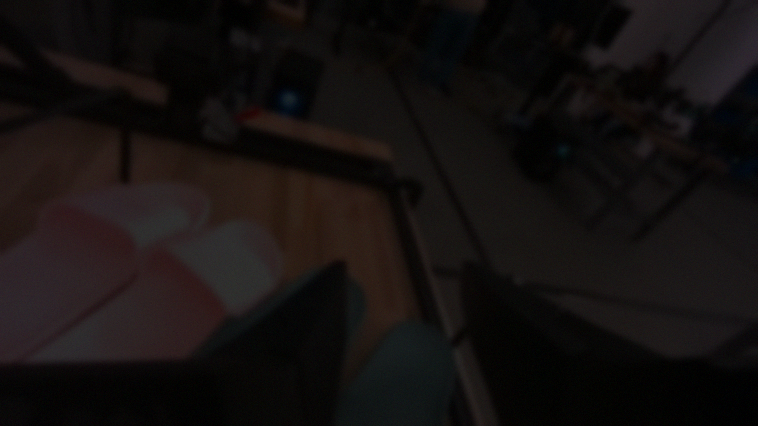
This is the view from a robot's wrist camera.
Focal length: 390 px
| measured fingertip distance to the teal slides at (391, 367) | 0.278 m |
